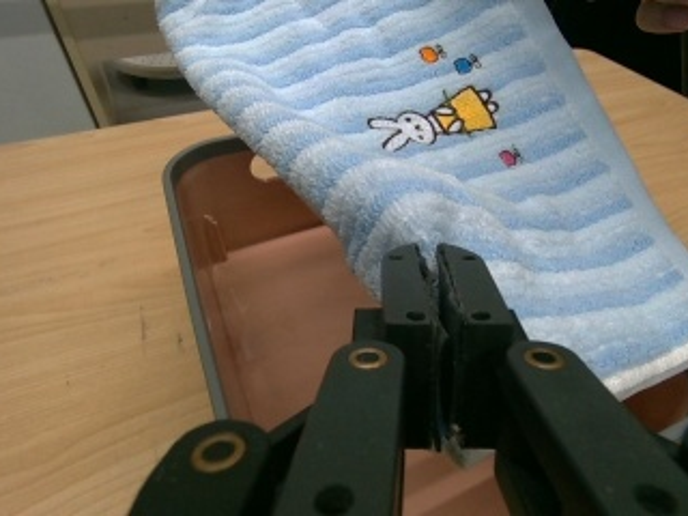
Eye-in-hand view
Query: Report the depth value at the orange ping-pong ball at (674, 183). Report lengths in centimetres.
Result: There isn't an orange ping-pong ball in this view.
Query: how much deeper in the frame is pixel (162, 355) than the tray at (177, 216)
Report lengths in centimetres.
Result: about 4.7 cm
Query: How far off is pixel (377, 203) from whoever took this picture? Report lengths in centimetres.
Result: about 13.6 cm
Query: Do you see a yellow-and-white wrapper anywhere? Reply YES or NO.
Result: NO
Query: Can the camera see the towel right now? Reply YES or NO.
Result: YES
